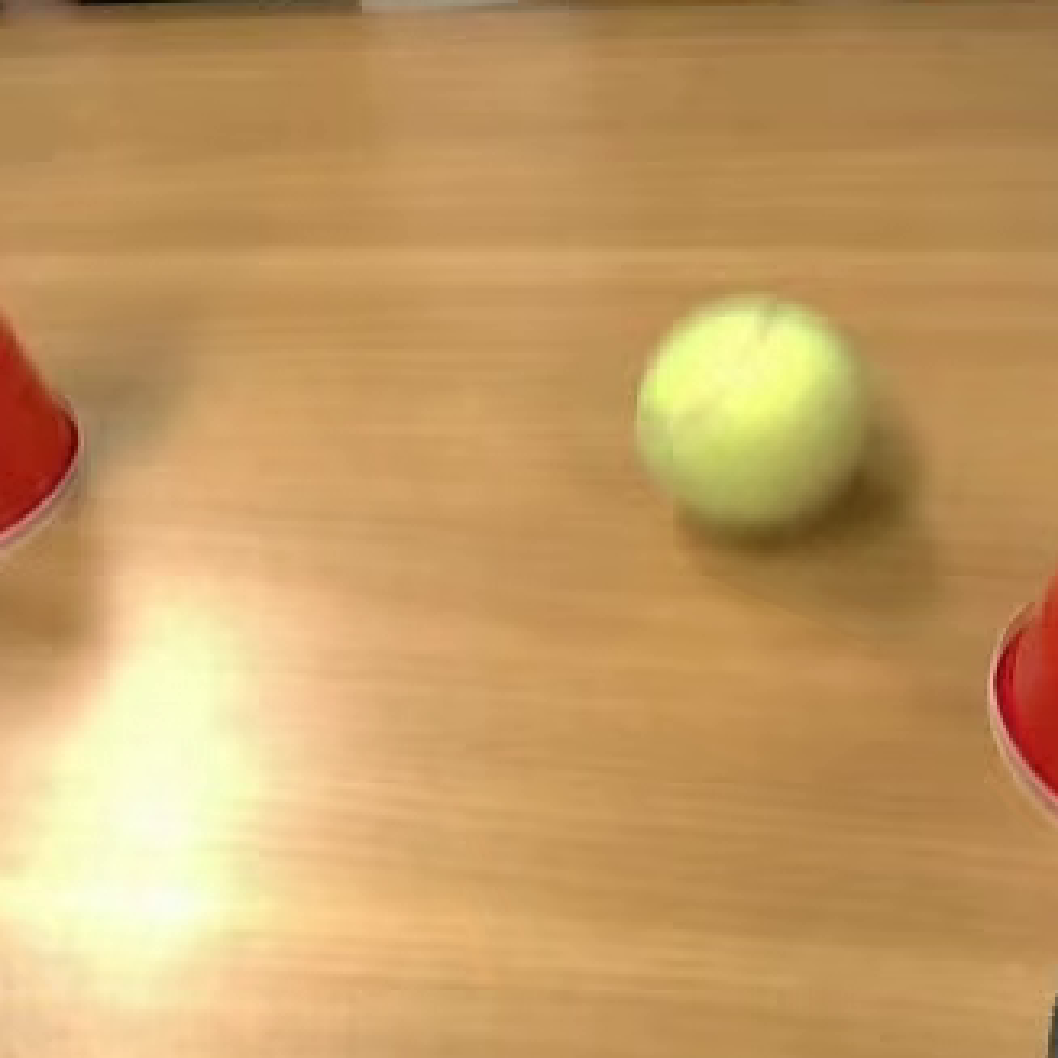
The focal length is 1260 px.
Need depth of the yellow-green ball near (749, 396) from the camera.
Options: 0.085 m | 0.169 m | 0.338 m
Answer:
0.338 m
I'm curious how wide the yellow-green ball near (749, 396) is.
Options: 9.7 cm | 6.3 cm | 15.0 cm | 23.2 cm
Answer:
6.3 cm
